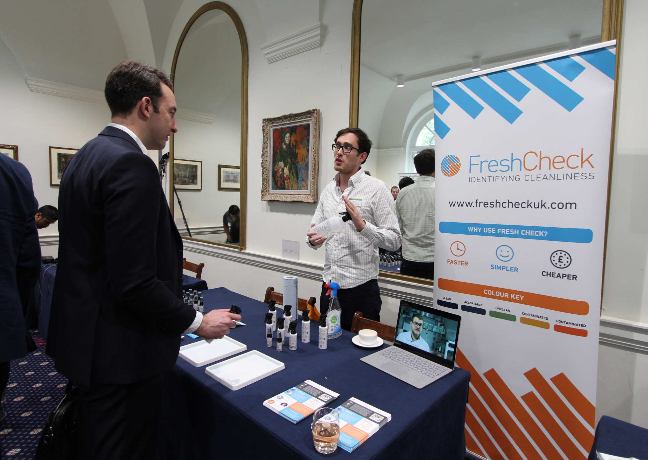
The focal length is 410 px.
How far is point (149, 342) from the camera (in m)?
1.163
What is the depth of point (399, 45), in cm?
257.0
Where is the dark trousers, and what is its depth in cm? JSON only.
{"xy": [355, 302], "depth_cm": 211.2}
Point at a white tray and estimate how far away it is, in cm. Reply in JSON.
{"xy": [244, 369], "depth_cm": 140.5}
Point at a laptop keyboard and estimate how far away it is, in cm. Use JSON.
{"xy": [413, 361], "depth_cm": 149.0}
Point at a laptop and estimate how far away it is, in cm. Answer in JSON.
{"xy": [420, 345], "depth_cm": 155.0}
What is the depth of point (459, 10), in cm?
228.0
